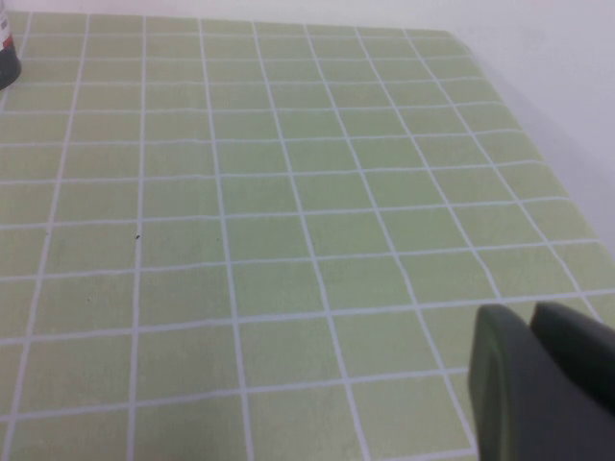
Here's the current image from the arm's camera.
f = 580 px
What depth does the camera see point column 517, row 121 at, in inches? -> Somewhere near 18.7 inches.
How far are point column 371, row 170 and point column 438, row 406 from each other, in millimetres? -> I get 182 millimetres.
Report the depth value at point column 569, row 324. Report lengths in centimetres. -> It's 10.4 centimetres away.
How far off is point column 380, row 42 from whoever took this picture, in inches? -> Estimated at 21.8 inches.
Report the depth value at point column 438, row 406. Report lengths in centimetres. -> Looks like 26.8 centimetres.
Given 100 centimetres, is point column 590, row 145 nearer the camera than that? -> yes
